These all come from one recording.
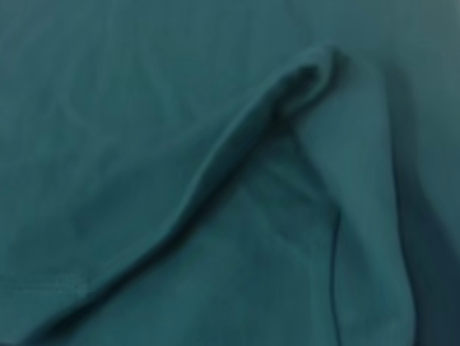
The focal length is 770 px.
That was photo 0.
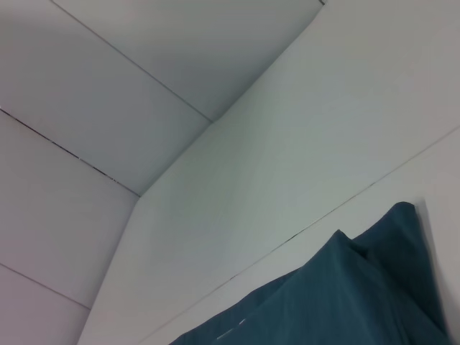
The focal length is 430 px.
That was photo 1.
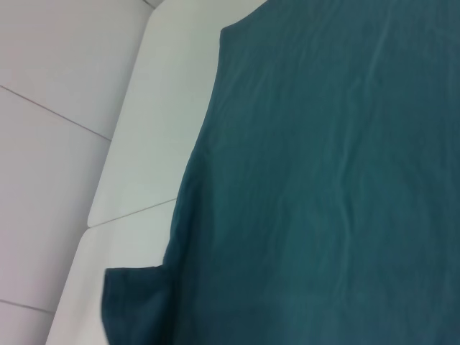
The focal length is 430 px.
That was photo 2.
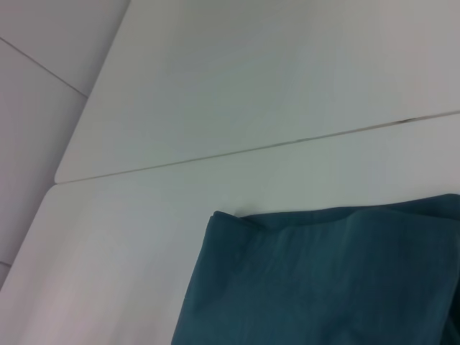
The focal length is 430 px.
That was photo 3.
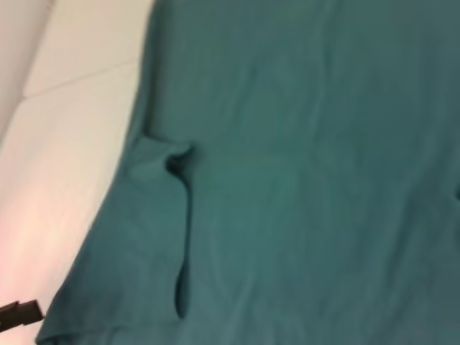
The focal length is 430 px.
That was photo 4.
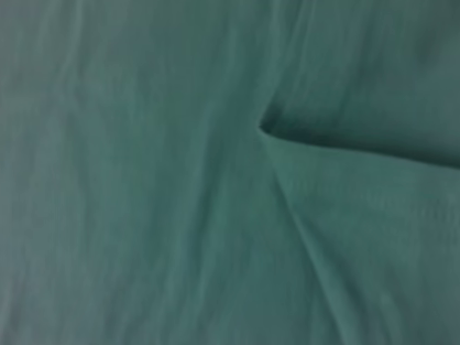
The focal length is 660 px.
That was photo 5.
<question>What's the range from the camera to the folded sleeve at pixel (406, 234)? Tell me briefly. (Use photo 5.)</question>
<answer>That's 0.217 m.</answer>
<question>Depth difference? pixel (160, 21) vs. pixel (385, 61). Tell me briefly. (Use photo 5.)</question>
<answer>Roughly 0.060 m farther from the camera.</answer>
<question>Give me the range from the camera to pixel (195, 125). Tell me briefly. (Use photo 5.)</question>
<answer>Maybe 0.273 m.</answer>
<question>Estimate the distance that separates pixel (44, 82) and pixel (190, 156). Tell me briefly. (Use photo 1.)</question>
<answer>Straight line: 0.397 m.</answer>
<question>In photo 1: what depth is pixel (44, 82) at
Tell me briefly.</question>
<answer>About 1.072 m from the camera.</answer>
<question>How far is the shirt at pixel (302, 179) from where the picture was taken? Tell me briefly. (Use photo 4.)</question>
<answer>Depth: 0.318 m.</answer>
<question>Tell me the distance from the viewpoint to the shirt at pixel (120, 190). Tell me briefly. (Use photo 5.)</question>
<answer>It's roughly 0.286 m from the lens.</answer>
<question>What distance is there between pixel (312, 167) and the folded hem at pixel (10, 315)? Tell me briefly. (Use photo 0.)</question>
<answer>About 0.129 m, straight-line.</answer>
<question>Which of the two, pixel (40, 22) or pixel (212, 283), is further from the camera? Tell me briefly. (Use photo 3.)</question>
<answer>Pixel (40, 22) is the more distant one.</answer>
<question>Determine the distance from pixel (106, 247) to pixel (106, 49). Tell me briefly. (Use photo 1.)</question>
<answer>roughly 0.504 m</answer>
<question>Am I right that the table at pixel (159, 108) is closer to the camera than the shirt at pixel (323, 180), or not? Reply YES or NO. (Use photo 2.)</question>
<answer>NO</answer>
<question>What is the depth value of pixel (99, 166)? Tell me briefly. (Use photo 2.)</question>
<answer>Looks like 0.934 m.</answer>
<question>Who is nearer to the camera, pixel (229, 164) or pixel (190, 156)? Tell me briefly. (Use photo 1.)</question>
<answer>It's pixel (229, 164).</answer>
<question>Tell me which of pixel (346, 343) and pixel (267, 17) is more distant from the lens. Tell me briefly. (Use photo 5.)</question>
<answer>Looks like pixel (267, 17).</answer>
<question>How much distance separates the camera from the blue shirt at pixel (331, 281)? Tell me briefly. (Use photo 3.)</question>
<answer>The camera is 0.343 m from the blue shirt at pixel (331, 281).</answer>
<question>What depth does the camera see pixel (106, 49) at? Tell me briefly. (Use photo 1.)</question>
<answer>It's 1.005 m away.</answer>
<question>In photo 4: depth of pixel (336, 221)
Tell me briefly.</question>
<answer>It's roughly 0.289 m from the lens.</answer>
